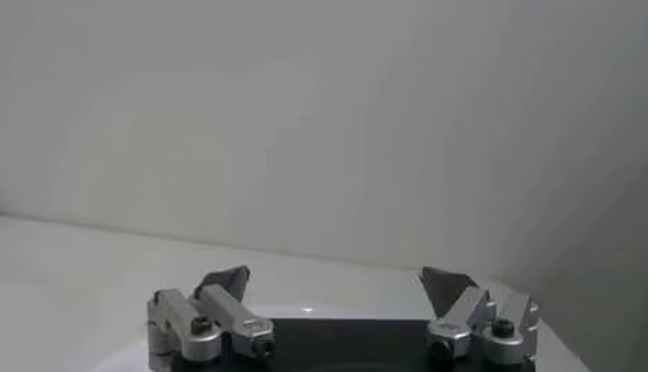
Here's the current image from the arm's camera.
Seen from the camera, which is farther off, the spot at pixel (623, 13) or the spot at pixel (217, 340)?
Comparing the spot at pixel (623, 13) with the spot at pixel (217, 340), the object at greater depth is the spot at pixel (623, 13).
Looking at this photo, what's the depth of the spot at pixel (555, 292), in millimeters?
Along the camera's viewing axis, the spot at pixel (555, 292) is 592 mm out.
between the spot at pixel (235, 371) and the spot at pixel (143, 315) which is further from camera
Of the spot at pixel (235, 371) and the spot at pixel (143, 315), the one with the larger depth is the spot at pixel (143, 315).
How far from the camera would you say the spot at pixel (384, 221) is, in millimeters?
From the lens, the spot at pixel (384, 221) is about 573 mm away.
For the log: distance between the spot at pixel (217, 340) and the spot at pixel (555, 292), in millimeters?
The Euclidean distance from the spot at pixel (217, 340) to the spot at pixel (555, 292) measures 561 mm.
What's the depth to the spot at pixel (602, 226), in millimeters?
The distance between the lens and the spot at pixel (602, 226) is 570 mm.
